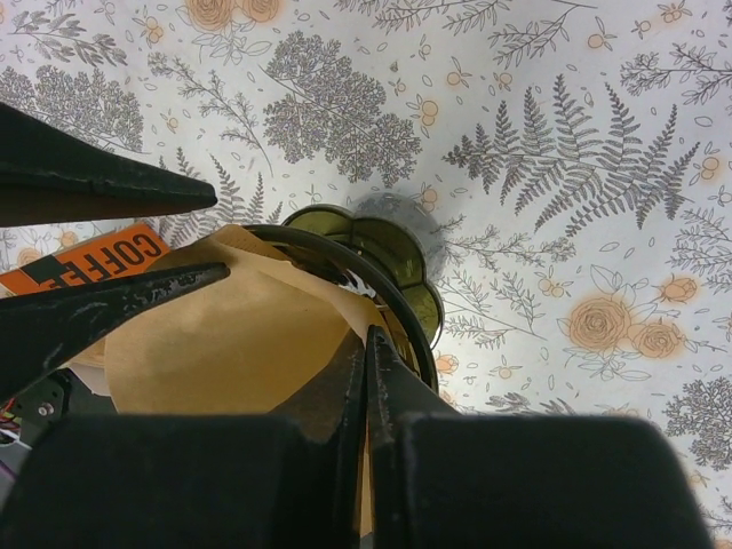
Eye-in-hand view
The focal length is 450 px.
(1) the depth at the orange packet seen at (97,261)?
Solution: The camera is 33.0 cm from the orange packet seen at (97,261).
(2) Of the spot at (629,55) and the spot at (685,434), is the latter farther from the camera?
Solution: yes
(3) Measure how much further back the spot at (26,418) is relative to the spot at (141,288).
Solution: Depth difference is 38.3 cm.
(4) What's the front-to-back distance from the spot at (297,459) to the spot at (140,71), relative to the camera?
Solution: Roughly 31.1 cm farther from the camera.
(5) What is the direct line distance between the spot at (685,434) and the orange packet seen at (97,261)?
Solution: Estimated: 45.8 cm.
(6) how far the spot at (26,418) from the spot at (172,288)
Solution: Roughly 51.7 cm in a straight line.
(7) Please report the distance between the lens and the spot at (172,288).
Solution: Depth: 10.9 cm.
(8) What's the length of the vector from the spot at (141,288) to the spot at (297,459)?
Solution: Looks like 7.7 cm.
